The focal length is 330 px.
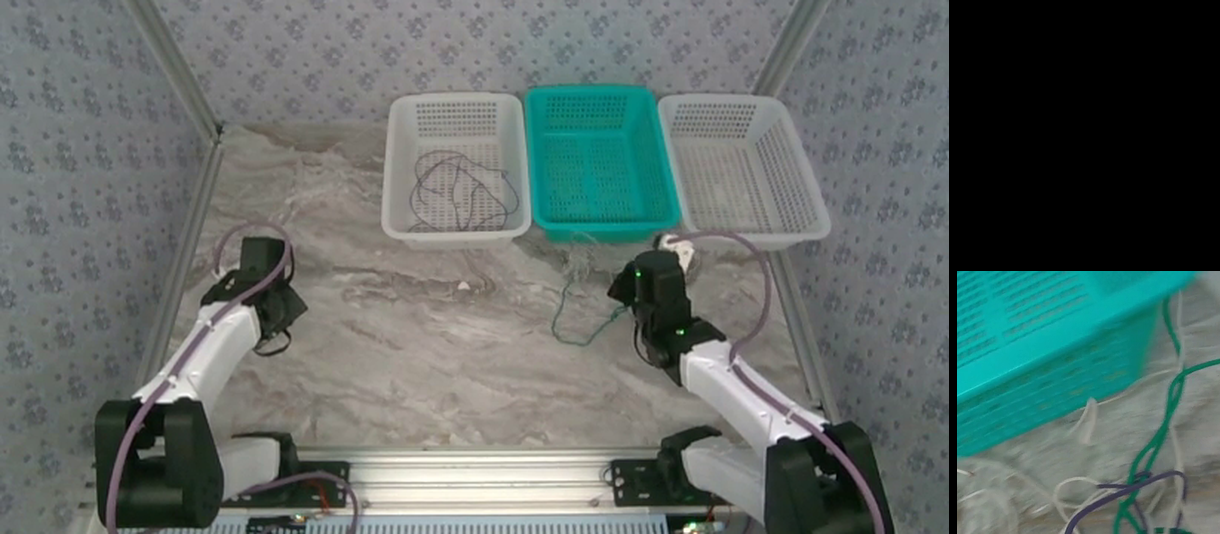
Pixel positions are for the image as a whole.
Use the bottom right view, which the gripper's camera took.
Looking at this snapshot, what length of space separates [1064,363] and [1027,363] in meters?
0.038

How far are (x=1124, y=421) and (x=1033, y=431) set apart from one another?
0.067 metres

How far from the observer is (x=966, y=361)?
29.6 centimetres

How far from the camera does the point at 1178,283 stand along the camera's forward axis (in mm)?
134

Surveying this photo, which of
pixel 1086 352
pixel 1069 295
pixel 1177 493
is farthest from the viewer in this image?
pixel 1069 295

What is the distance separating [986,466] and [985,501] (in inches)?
1.04

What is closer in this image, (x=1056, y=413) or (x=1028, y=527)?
(x=1028, y=527)

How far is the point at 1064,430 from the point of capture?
234mm

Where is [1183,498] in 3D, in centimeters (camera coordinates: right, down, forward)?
(5.4, 5.5, 19.0)

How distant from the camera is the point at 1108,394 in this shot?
0.232m

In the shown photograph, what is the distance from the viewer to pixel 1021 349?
0.136 meters

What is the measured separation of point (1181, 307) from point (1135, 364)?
8.7 cm

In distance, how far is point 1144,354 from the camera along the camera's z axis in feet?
0.678

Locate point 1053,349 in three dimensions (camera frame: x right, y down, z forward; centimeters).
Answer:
(-1.4, -2.1, 13.3)

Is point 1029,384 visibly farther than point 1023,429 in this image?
No

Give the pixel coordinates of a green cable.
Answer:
(1158, 438)

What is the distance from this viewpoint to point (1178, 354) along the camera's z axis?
9.60 inches

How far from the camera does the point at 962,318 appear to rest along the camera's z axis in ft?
1.086
